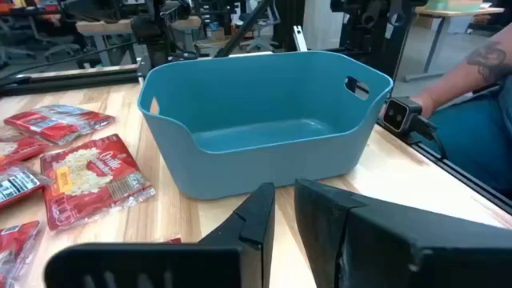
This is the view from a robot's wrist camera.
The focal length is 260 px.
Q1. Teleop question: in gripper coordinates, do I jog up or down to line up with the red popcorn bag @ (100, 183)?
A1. Shift down.

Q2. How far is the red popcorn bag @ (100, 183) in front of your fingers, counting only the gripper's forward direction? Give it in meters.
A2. About 0.191 m.

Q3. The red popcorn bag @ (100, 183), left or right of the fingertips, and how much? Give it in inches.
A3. Just about 8.3 in to the left.

